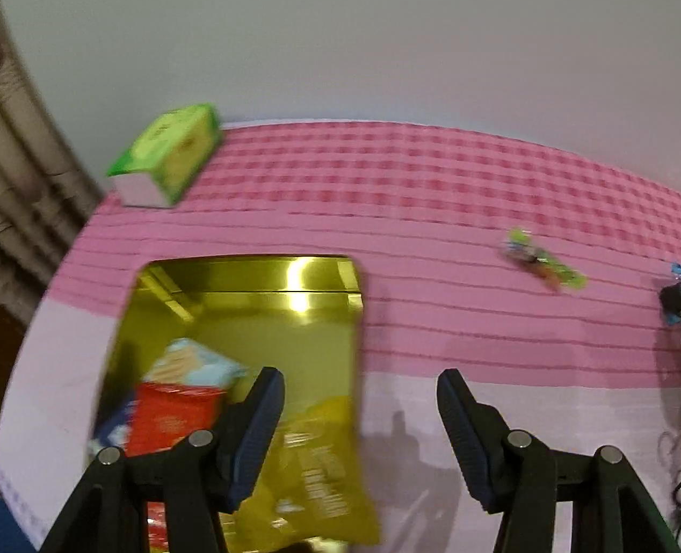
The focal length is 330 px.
[request] Where along the depth axis is the spot at (401,221), counting from the camera?
[reply] About 11.1 inches
[request] I'm trying to tell which is farther from the camera, the spot at (330,448) or the spot at (166,212).
[reply] The spot at (166,212)
[request] Say which is nearer to the lens: the spot at (158,62) or the spot at (331,4).
[reply] The spot at (331,4)
[request] Need depth of the spot at (240,344) from the camera.
[reply] About 9.2 inches
[request] Checking: how far is the spot at (159,315) from my camera right now?
[reply] About 9.7 inches
[request] distance from the spot at (158,62) to the spot at (166,212)?
[reply] About 10.0 inches
